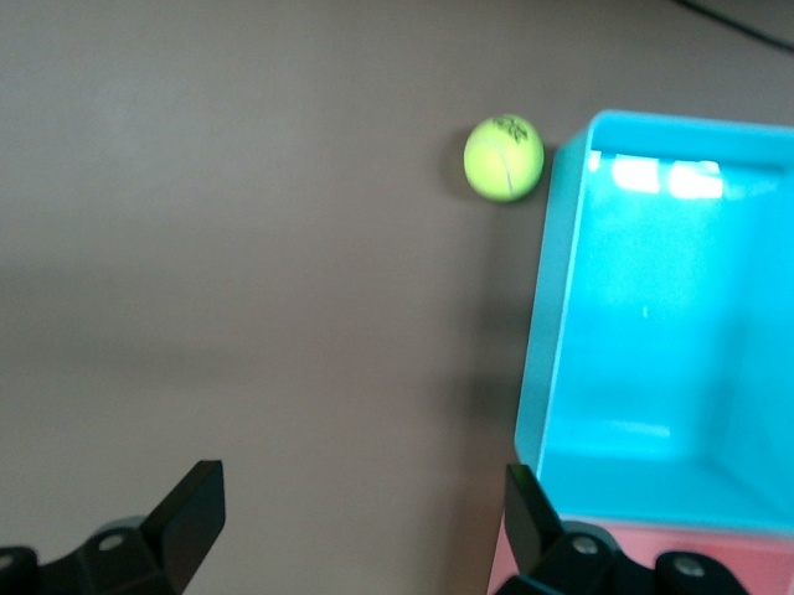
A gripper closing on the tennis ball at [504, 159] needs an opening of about 68mm.
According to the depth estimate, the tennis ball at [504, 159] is 386mm from the camera.
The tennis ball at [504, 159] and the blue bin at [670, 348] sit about 268mm from each other.
